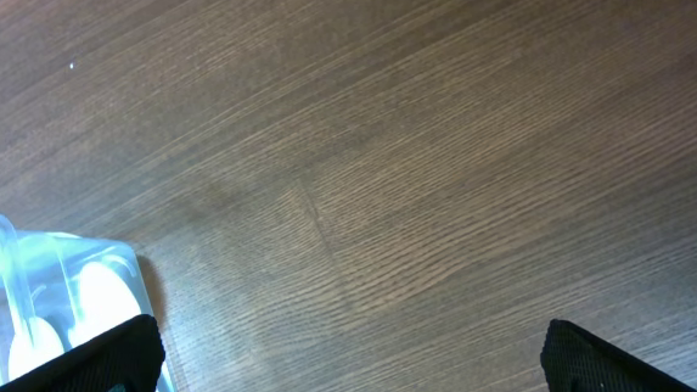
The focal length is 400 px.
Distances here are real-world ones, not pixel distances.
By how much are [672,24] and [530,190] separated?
131mm

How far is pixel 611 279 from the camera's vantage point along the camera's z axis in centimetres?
22.4

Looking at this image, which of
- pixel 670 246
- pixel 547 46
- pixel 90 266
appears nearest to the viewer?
pixel 670 246

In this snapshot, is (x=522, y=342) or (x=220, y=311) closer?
(x=522, y=342)

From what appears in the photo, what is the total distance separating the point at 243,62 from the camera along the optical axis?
0.949ft

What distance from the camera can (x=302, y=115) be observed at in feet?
0.900

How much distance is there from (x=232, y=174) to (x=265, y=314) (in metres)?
0.099

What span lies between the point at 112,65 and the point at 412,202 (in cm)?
26.1

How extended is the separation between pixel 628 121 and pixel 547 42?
0.225ft

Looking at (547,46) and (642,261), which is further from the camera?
(547,46)

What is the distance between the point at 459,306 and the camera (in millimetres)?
238

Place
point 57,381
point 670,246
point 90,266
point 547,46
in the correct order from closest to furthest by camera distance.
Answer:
point 57,381
point 670,246
point 547,46
point 90,266

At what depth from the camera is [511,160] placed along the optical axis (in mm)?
243

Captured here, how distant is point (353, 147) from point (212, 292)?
0.453 feet

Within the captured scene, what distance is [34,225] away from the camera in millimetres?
307

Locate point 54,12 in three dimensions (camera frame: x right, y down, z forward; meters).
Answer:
(-0.249, -0.155, 0.331)

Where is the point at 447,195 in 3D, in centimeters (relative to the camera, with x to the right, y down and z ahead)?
(6.2, 0.0, 24.8)

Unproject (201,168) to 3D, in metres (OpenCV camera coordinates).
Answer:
(-0.106, -0.020, 0.285)

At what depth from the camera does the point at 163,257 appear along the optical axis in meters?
0.282

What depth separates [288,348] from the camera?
0.256m

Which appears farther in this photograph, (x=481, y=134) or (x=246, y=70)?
(x=246, y=70)

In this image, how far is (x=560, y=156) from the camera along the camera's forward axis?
0.779 ft

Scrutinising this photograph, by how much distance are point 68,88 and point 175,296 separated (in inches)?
7.66
